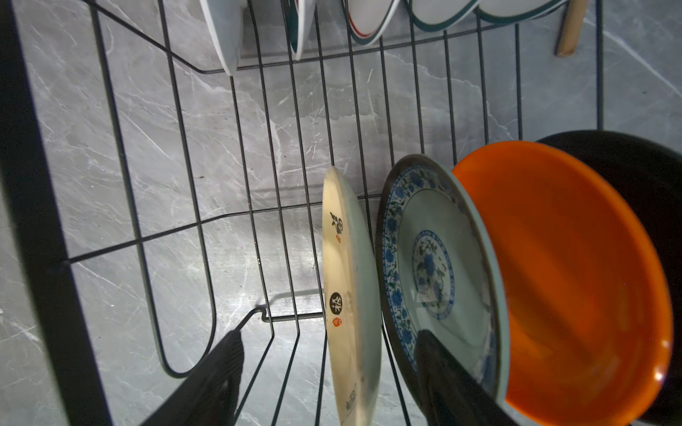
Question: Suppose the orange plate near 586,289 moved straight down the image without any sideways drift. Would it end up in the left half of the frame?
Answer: no

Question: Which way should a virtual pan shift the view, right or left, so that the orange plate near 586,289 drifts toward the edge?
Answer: left

